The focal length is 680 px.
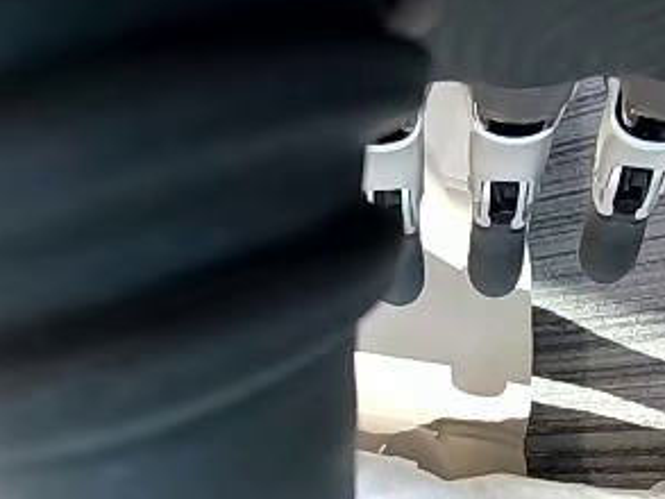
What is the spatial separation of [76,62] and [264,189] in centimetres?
1.6

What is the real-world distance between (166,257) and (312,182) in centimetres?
1.4

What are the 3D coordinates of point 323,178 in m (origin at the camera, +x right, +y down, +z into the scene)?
(-0.001, -0.006, 0.064)

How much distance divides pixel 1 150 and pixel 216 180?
1.4cm

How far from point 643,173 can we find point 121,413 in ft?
0.407

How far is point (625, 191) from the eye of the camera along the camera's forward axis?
15.1 cm

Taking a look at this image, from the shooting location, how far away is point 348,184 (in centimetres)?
6.7

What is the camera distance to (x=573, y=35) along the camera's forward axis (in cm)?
8.7

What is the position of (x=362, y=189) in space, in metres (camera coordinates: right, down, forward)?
(0.003, -0.006, 0.070)

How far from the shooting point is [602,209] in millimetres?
159

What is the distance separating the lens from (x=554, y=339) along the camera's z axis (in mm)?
623

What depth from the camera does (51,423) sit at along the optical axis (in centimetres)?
5.7

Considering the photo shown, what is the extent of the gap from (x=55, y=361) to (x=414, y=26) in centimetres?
4.4

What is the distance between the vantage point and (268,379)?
6.2 cm

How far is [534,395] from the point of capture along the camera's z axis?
24.35 inches

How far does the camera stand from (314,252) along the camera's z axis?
64 mm

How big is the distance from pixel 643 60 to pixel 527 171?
0.064m

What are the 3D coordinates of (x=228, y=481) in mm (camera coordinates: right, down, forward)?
(-9, 21, 63)
